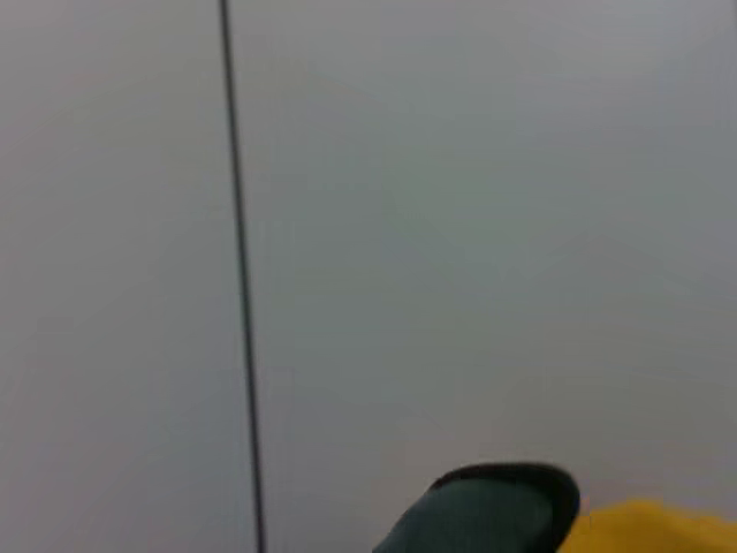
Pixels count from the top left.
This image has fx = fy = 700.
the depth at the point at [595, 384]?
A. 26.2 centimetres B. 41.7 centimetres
B
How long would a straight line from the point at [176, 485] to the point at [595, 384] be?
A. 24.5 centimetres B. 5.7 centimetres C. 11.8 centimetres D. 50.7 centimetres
A
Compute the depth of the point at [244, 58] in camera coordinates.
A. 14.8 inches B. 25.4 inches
A
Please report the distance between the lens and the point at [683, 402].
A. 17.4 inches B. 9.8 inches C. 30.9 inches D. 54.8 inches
A
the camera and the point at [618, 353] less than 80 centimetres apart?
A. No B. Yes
B
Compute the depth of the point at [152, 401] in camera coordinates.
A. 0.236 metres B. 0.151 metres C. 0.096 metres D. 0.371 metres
D
